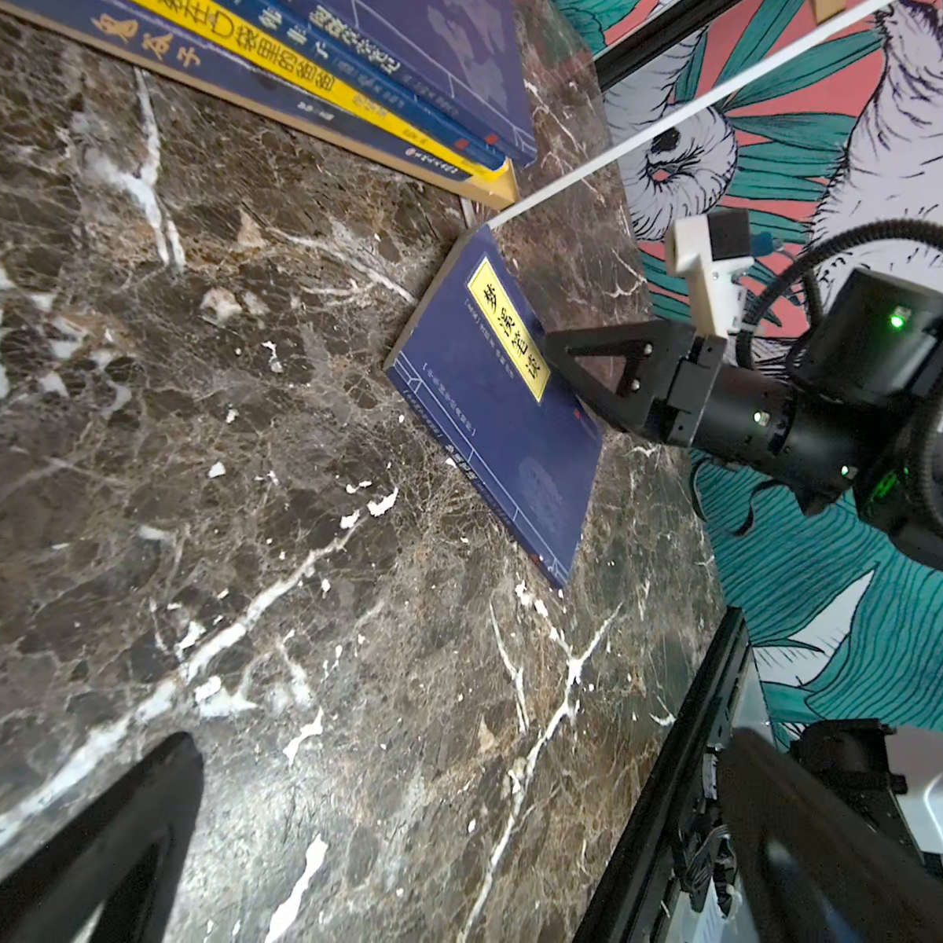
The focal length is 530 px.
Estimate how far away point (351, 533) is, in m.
0.23
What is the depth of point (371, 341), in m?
0.26
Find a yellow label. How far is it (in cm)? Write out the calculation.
Pixel: (484, 286)
Opposite edges: (476, 269), (543, 391)
Span in the image = sqrt((543 - 476)^2 + (391 - 269)^2) = 139 px
Physical span: about 8.8 cm
Distance from the camera = focal length * physical span / span in the image = 530 * 8.8 / 139 = 33.6 cm
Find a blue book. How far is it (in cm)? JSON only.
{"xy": [317, 37], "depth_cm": 15.9}
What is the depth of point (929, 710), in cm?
63.1
